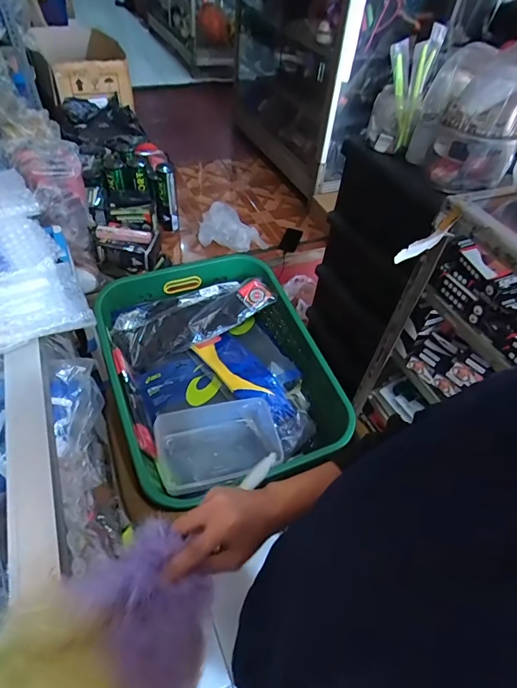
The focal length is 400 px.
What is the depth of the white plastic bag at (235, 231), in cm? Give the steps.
Edges: (199, 242), (265, 242)
Actual size ≈ 27.6 cm
Apparent size = 265 − 199 = 66 px
Distance from the camera = focal length × actual size ÷ apparent size = 400 × 27.6 ÷ 66 = 167.3 cm
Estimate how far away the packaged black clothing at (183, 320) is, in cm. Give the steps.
Edges: (119, 349), (261, 280)
Actual size ≈ 38.6 cm
Apparent size = √((261 − 119)² + (349 − 280)²) = 158 px
Distance from the camera = focal length × actual size ÷ apparent size = 400 × 38.6 ÷ 158 = 97.7 cm
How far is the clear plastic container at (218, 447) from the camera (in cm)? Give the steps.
Edges: (155, 459), (278, 434)
Actual size ≈ 24.6 cm
Apparent size = √((278 − 155)² + (459 − 434)²) = 126 px
Distance from the camera = focal length × actual size ÷ apparent size = 400 × 24.6 ÷ 126 = 78.1 cm
